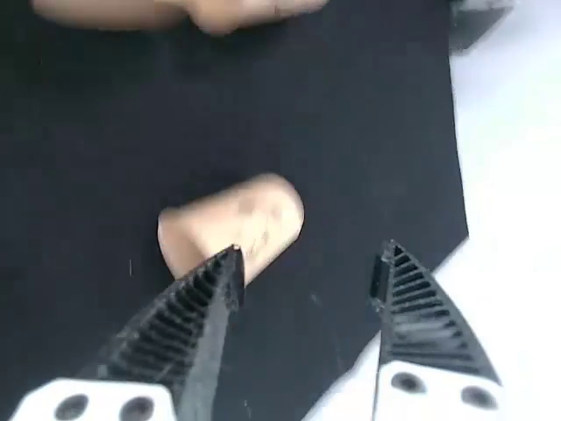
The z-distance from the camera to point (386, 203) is 450 mm.
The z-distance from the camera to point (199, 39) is 257 mm.
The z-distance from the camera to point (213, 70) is 270 mm.
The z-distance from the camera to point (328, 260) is 414 mm.
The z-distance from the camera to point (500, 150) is 673 mm.
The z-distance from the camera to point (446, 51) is 438 mm.
